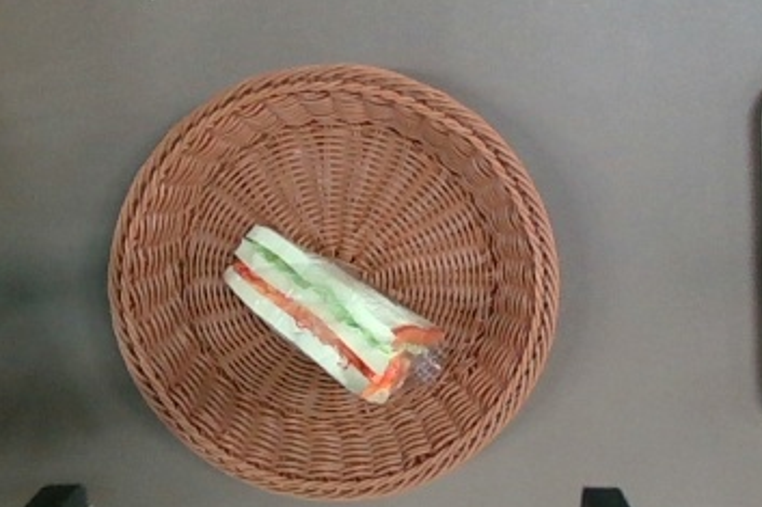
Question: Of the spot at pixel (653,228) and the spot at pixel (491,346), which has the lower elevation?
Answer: spot at pixel (653,228)

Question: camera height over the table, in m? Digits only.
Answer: 0.583

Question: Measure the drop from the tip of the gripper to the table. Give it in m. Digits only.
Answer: 0.432

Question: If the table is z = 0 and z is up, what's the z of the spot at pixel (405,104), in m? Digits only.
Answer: 0.057

